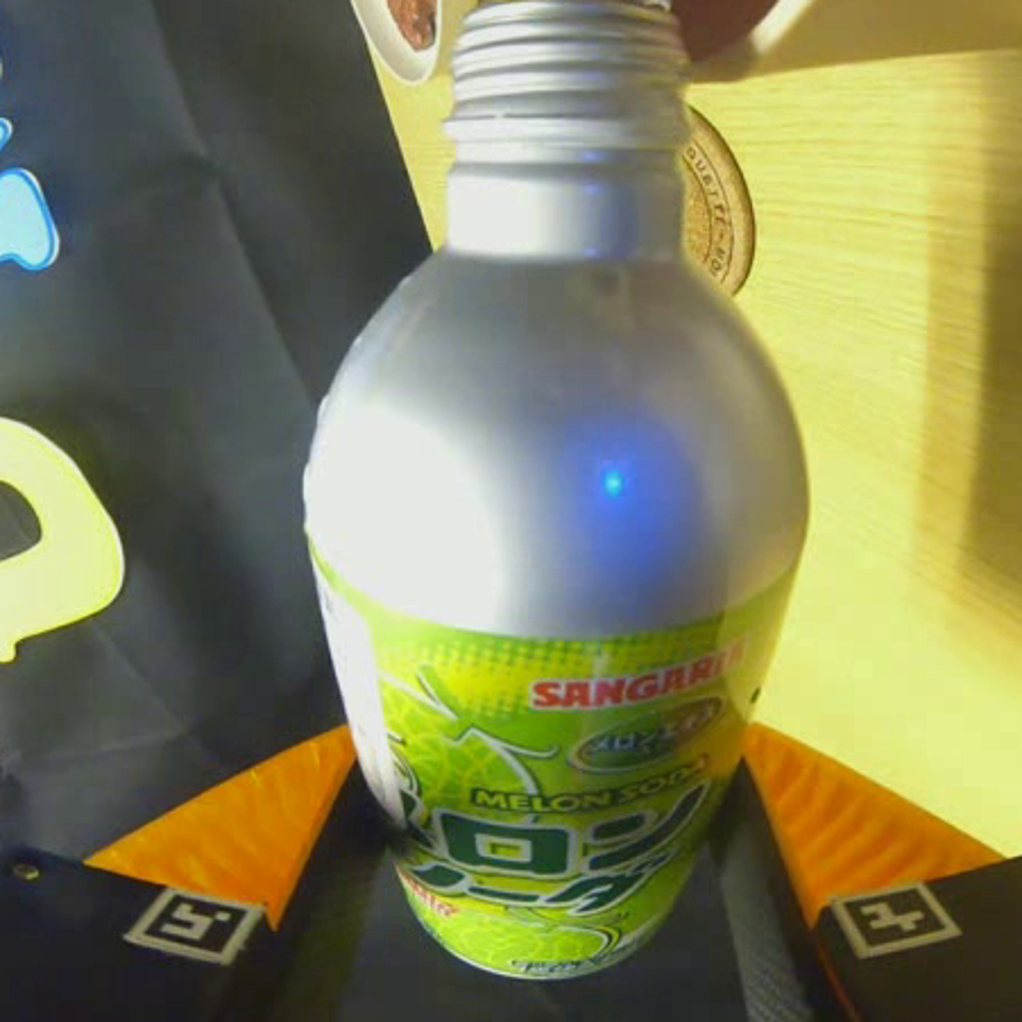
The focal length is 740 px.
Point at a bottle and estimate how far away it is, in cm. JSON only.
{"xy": [554, 465], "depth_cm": 7.2}
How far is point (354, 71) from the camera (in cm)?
59.8
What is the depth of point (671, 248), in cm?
8.4
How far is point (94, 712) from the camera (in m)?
0.73
